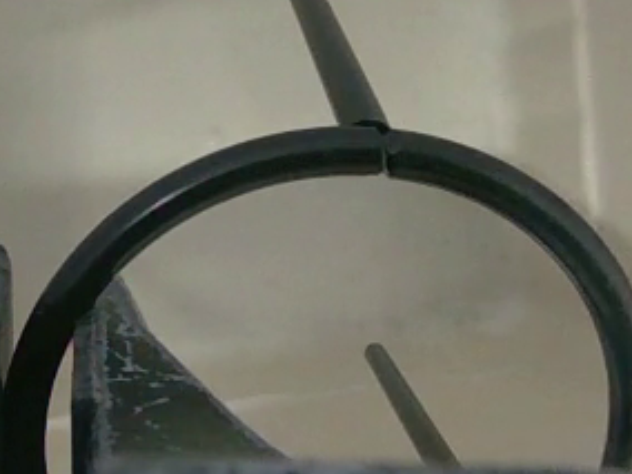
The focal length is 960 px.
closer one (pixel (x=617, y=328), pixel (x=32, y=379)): pixel (x=32, y=379)
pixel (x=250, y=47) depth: 360mm
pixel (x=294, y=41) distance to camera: 366mm
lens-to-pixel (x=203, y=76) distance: 354mm
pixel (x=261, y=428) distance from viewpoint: 364mm
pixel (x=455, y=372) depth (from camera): 390mm
